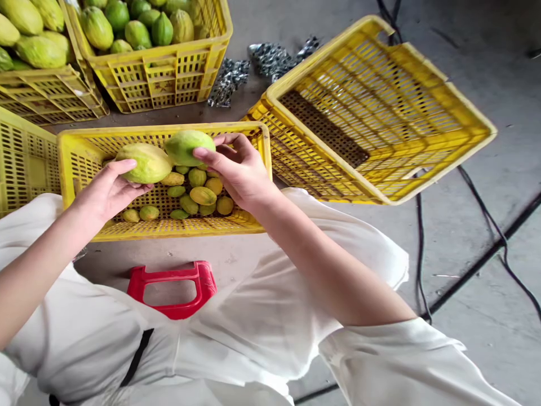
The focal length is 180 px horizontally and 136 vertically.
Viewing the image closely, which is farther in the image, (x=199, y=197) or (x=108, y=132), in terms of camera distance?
(x=199, y=197)

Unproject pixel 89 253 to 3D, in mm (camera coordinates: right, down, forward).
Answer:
(-640, 269, 455)

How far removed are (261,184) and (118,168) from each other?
0.517 feet

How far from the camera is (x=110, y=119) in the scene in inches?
18.12

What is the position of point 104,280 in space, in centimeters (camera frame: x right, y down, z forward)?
(-59.8, 42.1, 49.4)

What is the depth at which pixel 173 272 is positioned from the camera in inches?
21.04

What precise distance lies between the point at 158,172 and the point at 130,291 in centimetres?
55.1

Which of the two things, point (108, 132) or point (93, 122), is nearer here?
point (108, 132)

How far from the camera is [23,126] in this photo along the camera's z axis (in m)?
0.228

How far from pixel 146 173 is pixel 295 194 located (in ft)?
1.324

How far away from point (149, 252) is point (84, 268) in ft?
0.940

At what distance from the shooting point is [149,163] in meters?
0.168

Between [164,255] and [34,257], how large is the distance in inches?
20.98

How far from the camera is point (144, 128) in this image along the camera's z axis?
322 millimetres

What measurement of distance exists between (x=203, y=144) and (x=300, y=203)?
0.315 m

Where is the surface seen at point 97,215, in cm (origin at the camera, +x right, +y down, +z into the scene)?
(-19.1, 2.1, 14.7)

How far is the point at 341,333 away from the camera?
24.9cm

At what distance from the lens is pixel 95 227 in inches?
5.84

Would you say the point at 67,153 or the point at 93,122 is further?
the point at 93,122

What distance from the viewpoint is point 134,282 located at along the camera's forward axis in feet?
1.508

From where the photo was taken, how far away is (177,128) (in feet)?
1.166
